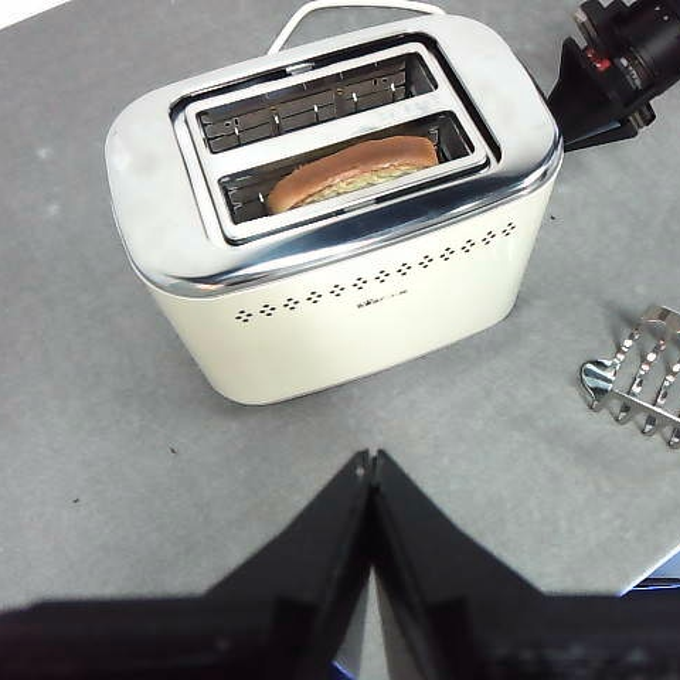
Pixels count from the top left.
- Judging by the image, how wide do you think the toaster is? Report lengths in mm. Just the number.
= 229
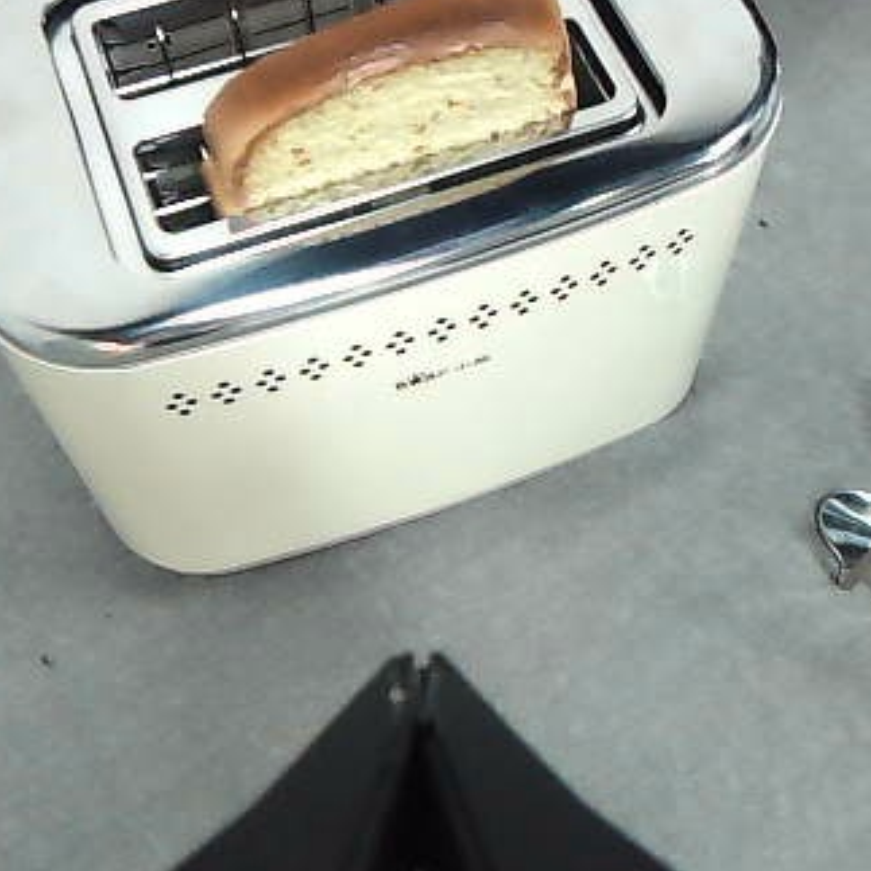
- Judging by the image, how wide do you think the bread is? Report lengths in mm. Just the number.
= 45
